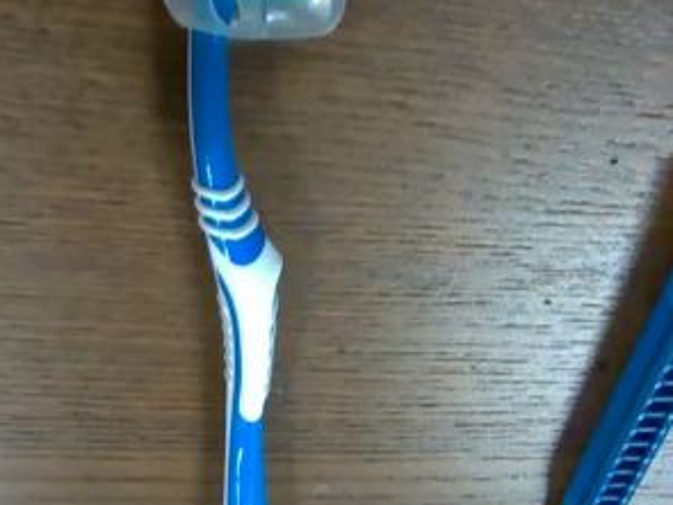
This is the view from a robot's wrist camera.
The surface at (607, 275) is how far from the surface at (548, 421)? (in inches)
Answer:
Approximately 1.6 inches.
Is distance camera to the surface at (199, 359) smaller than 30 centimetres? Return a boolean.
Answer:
true
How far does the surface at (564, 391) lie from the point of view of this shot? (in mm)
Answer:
It's about 163 millimetres away.
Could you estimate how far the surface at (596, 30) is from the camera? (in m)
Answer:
Close to 0.119 metres.
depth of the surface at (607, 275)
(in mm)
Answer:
146 millimetres.
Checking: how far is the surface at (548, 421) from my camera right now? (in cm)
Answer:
16.8 centimetres from the camera.
